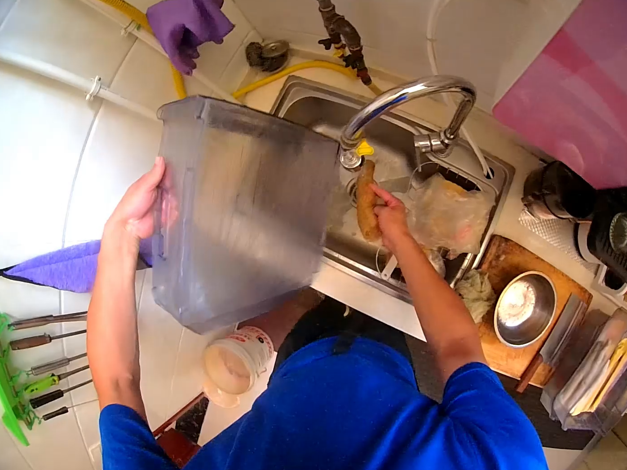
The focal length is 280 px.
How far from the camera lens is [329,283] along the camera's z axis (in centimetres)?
67.0

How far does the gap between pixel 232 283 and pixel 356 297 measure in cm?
29.8

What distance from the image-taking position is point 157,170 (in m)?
0.353

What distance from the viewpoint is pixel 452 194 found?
0.551m

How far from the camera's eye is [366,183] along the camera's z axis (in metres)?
0.613

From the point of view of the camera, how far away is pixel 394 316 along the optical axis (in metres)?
0.646

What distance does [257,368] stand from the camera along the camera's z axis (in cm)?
125.0

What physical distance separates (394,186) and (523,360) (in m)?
0.699

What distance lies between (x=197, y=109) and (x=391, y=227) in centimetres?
40.0

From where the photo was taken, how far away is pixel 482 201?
1.793 ft

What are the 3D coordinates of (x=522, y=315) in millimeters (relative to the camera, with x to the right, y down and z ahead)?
(535, 207, 533)

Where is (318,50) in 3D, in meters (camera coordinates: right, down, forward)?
(0.009, -0.525, 0.657)

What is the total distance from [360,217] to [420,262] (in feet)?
0.564

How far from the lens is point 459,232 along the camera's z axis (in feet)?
1.713

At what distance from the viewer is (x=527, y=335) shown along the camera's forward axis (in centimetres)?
50.2

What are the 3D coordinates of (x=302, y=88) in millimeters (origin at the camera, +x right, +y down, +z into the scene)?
(-35, -402, 680)
